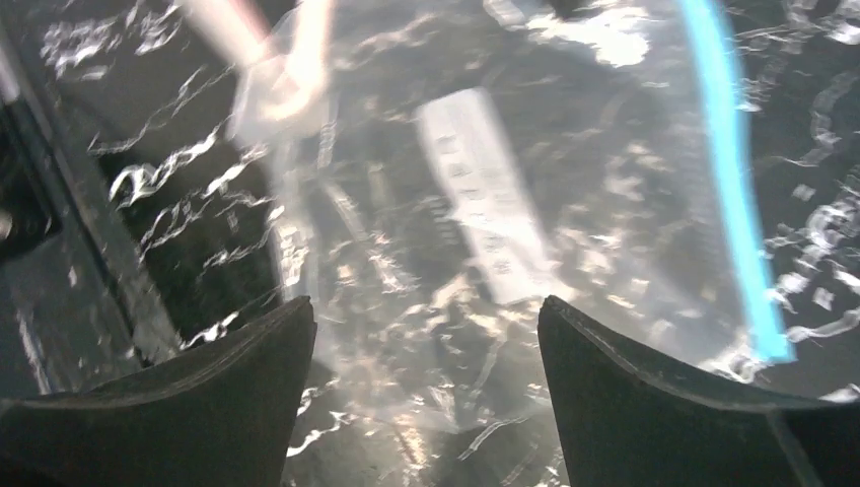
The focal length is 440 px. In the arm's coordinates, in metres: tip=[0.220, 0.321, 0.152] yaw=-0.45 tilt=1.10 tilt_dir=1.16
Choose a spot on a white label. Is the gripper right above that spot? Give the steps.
White label: pixel (463, 139)
Spot straight below the gripper: (442, 324)
Offset right in the picture ≈ 0.016 m
Offset up in the picture ≈ 0.125 m
Picture right, in the arm's axes = (cos(yaw), sin(yaw)) = (cos(-0.45), sin(-0.45)) = (0.900, -0.435)
Picture up, in the arm's axes = (-sin(yaw), cos(yaw)) = (0.435, 0.900)
Move = offset right * picture right + offset up * picture up = 0.016 * (0.900, -0.435) + 0.125 * (0.435, 0.900) = (0.069, 0.106) m
Goal = tip + move = (0.220, 0.321) + (0.069, 0.106) = (0.289, 0.427) m
Distance to move = sqrt(0.069^2 + 0.106^2) = 0.126 m
Lined up (within 0.02 m)? 0.126 >= 0.02, so no
